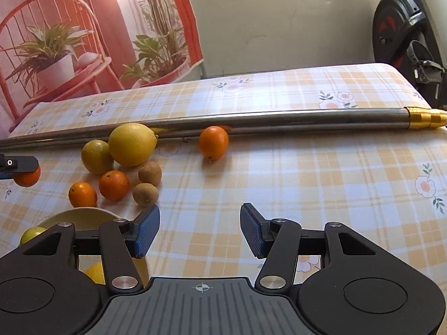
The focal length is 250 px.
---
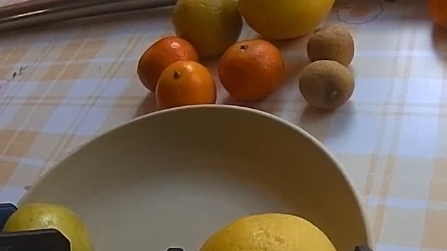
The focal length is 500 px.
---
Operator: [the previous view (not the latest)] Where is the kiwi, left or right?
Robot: left
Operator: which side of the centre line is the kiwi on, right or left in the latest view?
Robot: right
